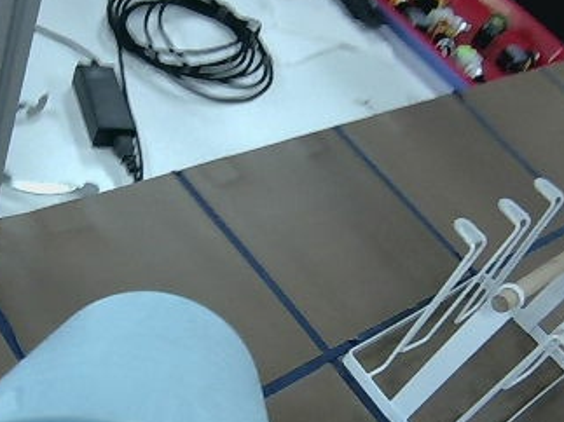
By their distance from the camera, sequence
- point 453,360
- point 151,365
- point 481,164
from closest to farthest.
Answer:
point 151,365 < point 453,360 < point 481,164

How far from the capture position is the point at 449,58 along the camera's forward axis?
1.36 m

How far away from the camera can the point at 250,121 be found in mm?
1039

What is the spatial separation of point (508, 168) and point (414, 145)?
139mm

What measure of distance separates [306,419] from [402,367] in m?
0.12

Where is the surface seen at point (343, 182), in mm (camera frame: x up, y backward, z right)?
(31, -893, 66)

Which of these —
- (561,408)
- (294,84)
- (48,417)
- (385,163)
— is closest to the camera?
(48,417)

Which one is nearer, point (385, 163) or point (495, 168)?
point (385, 163)

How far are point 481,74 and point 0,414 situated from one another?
132.5 centimetres

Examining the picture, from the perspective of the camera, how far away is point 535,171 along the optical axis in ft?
3.52

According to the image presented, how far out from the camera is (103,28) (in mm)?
1049

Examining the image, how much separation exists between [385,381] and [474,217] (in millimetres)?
299

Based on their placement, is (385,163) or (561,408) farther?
(385,163)

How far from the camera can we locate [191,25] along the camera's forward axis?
3.713 ft

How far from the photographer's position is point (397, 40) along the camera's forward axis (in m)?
1.34

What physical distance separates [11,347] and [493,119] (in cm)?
76.3

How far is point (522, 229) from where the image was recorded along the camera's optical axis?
74.2cm

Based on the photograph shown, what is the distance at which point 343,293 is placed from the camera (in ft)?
2.52

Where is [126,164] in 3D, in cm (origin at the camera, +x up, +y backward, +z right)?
(5.0, -87.8, -17.0)

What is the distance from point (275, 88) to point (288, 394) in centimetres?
55.4

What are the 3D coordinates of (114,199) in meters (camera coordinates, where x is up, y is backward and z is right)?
(0.010, -0.735, -0.154)

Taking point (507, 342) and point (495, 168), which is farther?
point (495, 168)

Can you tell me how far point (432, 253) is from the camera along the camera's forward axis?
86.5 centimetres
